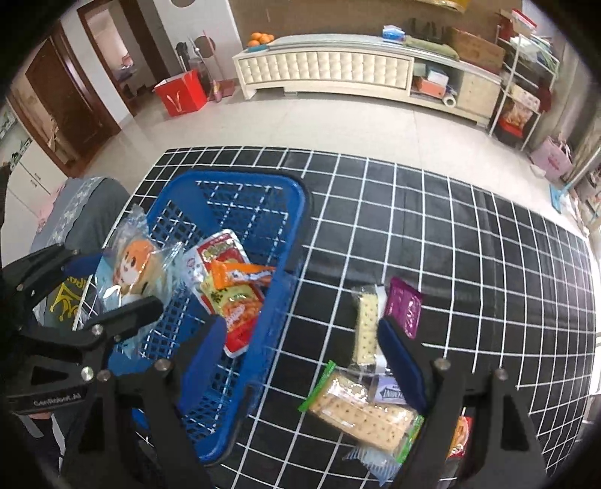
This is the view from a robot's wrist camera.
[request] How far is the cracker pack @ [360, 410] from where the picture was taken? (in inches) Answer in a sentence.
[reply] The camera is separated from the cracker pack @ [360, 410] by 7.8 in.
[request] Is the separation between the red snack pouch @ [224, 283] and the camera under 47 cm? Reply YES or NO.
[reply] YES
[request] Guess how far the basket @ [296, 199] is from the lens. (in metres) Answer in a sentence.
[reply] The range from the camera to the basket @ [296, 199] is 0.202 m.
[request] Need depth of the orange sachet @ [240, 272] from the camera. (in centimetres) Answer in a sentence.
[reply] The distance between the lens and the orange sachet @ [240, 272] is 25.0 cm.
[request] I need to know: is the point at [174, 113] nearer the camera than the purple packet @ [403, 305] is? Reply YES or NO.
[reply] NO
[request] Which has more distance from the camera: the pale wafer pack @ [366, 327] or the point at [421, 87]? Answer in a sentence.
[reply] Of the pair the point at [421, 87] and the pale wafer pack @ [366, 327], the one farther out is the point at [421, 87].
